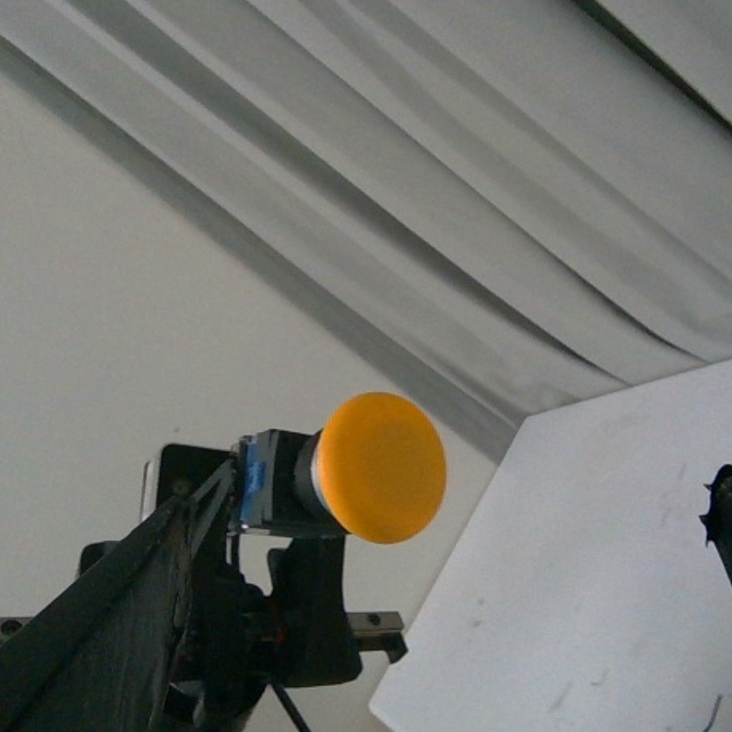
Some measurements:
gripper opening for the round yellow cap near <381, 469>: 3.2 centimeters
